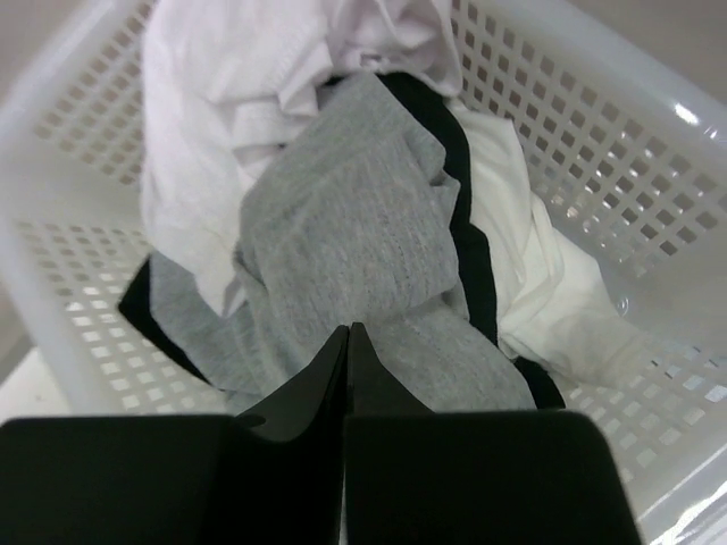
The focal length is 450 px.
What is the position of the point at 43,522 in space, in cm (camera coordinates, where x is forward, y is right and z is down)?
(3.0, -2.2, 1.6)

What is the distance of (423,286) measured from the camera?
0.17 meters

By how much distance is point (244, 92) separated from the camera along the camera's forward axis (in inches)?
8.08

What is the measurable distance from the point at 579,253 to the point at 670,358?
0.230ft

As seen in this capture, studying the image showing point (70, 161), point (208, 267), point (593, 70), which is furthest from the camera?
point (70, 161)

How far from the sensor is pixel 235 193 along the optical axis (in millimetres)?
233

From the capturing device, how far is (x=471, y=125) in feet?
0.74

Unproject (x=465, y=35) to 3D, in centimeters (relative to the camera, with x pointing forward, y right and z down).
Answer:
(20.4, 4.6, -11.1)

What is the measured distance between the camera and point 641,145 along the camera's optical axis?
16.7 cm

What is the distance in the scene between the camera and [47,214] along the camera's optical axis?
0.852ft

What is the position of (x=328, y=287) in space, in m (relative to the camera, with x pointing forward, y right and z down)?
(0.172, -0.014, 0.004)

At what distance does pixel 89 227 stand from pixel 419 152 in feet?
0.72

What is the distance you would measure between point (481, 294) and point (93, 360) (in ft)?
0.62

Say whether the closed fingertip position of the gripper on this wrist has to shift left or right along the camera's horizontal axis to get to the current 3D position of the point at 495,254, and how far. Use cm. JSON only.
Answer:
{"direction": "right", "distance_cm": 6.9}

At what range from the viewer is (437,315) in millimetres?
175

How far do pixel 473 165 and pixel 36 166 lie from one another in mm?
246

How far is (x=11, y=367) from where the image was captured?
361mm

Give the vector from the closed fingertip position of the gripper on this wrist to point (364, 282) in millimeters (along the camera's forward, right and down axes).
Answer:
(19, 4, -17)

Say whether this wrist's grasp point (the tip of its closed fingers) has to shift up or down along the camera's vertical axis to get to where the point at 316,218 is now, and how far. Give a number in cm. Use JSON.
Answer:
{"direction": "up", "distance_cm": 4.2}

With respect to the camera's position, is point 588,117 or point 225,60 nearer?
point 588,117

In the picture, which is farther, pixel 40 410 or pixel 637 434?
pixel 40 410

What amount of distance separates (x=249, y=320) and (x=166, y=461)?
0.20 meters

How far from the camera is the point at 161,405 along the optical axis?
8.90 inches

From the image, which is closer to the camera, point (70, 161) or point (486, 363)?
point (486, 363)

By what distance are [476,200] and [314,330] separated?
0.344 ft

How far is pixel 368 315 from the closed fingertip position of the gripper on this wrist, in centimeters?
2.0

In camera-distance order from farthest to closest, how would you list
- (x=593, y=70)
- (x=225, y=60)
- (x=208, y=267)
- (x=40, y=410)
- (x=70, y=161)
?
(x=40, y=410) > (x=70, y=161) > (x=208, y=267) > (x=225, y=60) > (x=593, y=70)
